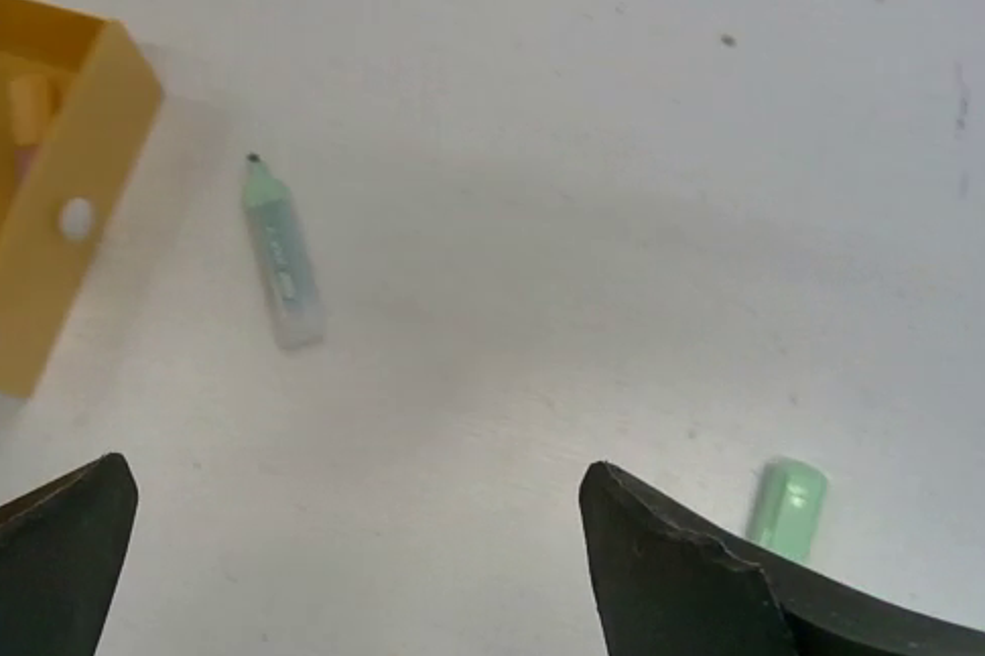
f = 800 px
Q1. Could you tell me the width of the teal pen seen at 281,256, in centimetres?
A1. 2.7 centimetres

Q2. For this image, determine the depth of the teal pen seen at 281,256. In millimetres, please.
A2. 391 millimetres

